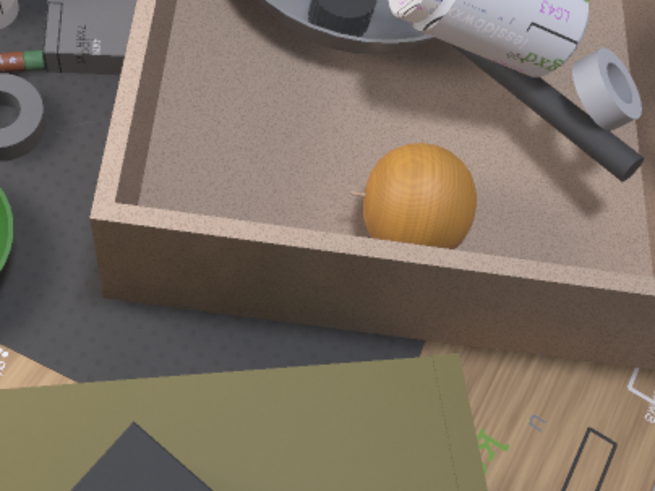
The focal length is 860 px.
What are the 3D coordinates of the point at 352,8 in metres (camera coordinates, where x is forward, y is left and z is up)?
(0.657, -0.019, 0.182)

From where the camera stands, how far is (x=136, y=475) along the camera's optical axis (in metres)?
0.31

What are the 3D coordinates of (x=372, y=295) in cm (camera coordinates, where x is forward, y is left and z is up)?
(52.8, -2.7, -3.1)

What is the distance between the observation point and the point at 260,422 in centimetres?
37.3

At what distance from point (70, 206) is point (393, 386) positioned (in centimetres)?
30.1

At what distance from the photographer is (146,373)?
54.9 centimetres

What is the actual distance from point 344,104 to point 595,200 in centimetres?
20.4

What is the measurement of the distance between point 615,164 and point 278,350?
262 mm

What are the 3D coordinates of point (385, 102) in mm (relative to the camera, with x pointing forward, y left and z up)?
(667, -44, 111)

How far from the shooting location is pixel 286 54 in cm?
67.0

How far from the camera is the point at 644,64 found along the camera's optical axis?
69.8 cm

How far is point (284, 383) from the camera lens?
0.38m

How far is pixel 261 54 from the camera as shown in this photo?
0.67 m

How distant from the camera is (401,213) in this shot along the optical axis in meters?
0.55

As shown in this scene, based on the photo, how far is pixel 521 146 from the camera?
671 mm
